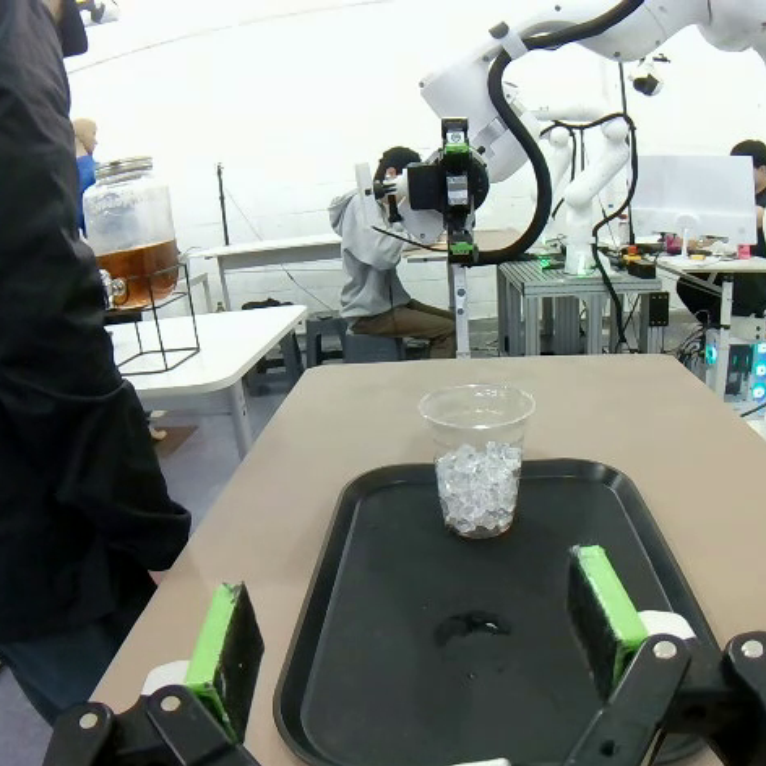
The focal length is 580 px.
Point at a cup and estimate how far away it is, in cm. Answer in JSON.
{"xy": [486, 434], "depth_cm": 41.6}
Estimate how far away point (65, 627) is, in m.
0.448
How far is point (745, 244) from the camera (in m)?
2.067
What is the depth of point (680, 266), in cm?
222.6
